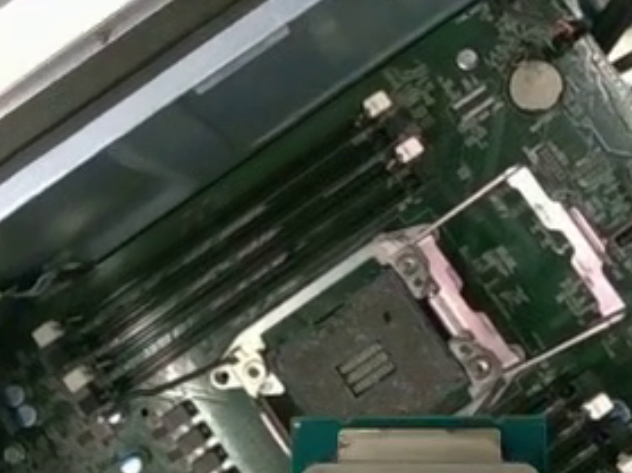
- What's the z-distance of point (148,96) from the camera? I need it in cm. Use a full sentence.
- Relative to the camera, point (148,96) sits at a depth of 19.9 cm.
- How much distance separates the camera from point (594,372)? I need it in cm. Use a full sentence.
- The camera is separated from point (594,372) by 33.0 cm.
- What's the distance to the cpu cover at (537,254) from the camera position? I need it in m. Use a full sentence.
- Seen from the camera, the cpu cover at (537,254) lies at a depth of 0.337 m.
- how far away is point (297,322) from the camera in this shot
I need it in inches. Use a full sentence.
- The estimated depth of point (297,322) from the camera is 13.4 in.
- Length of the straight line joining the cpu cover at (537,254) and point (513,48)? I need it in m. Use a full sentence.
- The distance separating the cpu cover at (537,254) and point (513,48) is roughly 0.080 m.
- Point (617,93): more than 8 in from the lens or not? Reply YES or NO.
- YES
